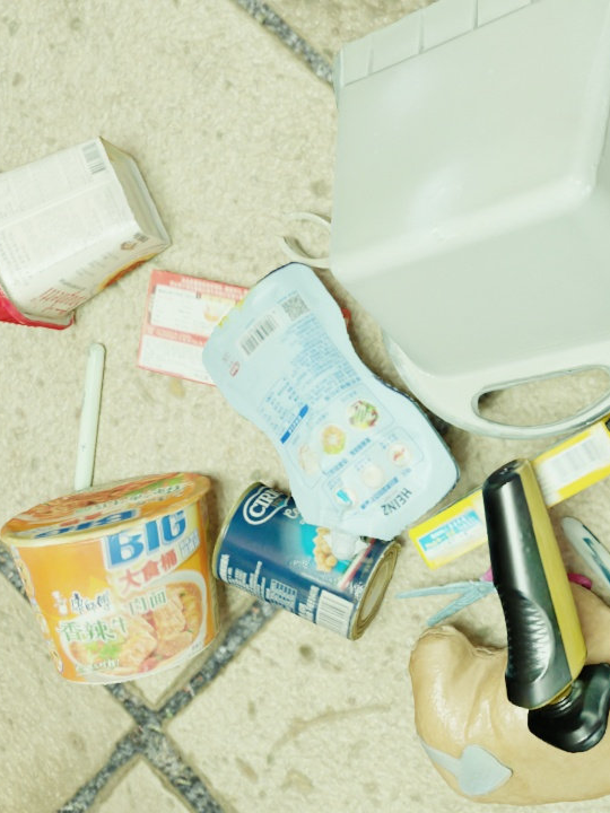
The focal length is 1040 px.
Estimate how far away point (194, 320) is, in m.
0.74
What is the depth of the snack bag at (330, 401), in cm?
68.2
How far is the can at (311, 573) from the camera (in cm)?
72.1
